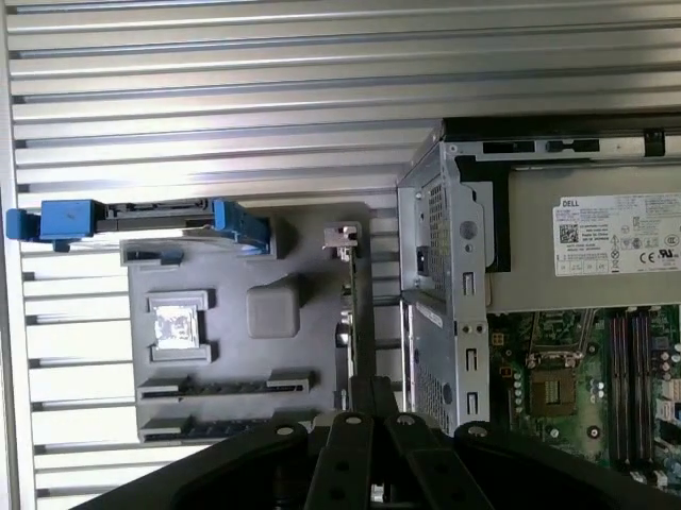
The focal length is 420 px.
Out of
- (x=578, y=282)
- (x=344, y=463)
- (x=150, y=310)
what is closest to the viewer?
(x=344, y=463)

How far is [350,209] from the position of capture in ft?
1.228

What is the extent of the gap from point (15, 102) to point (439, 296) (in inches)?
16.08

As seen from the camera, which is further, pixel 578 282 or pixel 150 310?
pixel 150 310

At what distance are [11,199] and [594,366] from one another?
544 mm

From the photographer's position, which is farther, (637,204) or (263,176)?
(263,176)

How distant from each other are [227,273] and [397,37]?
0.261 meters

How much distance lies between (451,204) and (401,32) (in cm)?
24.6

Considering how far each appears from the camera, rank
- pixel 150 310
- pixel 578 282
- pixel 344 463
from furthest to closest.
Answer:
1. pixel 150 310
2. pixel 578 282
3. pixel 344 463

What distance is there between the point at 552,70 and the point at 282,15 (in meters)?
0.250

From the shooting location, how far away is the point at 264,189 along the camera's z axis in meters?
0.377

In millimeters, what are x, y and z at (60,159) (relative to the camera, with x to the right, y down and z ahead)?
(-254, -90, 376)

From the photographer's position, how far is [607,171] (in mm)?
224

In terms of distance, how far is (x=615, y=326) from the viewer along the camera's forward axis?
0.364 meters

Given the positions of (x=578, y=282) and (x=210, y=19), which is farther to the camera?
(x=210, y=19)

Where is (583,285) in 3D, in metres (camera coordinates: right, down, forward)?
(0.130, 0.014, 0.224)

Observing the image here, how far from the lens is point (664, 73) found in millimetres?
379

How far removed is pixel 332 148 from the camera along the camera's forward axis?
0.377 m

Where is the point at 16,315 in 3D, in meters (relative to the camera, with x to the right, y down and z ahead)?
(-0.294, 0.050, 0.376)

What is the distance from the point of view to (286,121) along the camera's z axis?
377mm

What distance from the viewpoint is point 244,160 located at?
0.377m

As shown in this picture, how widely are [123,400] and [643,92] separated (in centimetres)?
54.9

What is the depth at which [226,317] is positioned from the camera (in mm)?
370
